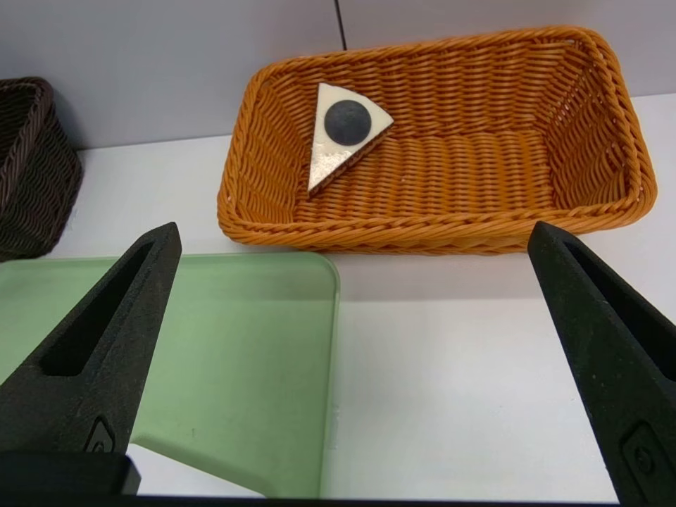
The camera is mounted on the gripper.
the surface at (539,84) camera range:
40.3 cm
the surface at (386,34) or the surface at (153,151) farther away:
The surface at (153,151)
distance camera to the surface at (139,376):
8.9 cm
the surface at (185,96) depth value:
47.1 cm
farther from lens, the surface at (139,377) or the surface at (633,99):
The surface at (633,99)
dist the surface at (633,99) to the surface at (153,151):
50.5 cm
